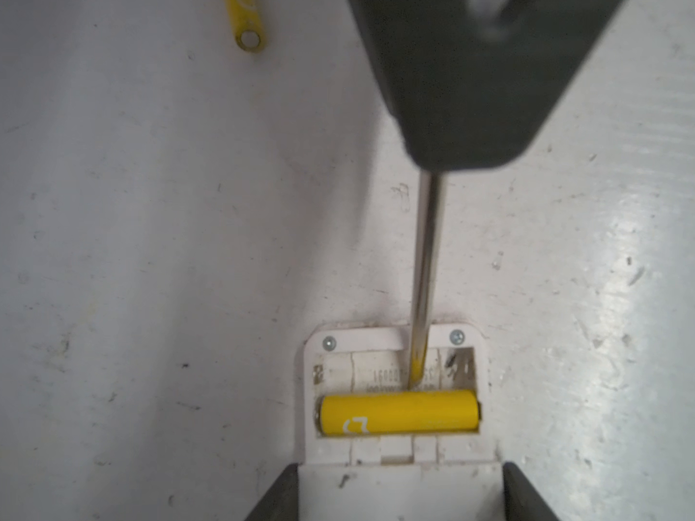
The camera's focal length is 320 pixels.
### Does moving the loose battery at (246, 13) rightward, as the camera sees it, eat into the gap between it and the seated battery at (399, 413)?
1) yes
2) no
1

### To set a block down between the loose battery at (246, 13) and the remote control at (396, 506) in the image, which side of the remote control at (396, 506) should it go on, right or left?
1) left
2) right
1

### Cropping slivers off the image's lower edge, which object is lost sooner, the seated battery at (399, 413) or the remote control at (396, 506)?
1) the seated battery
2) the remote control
2

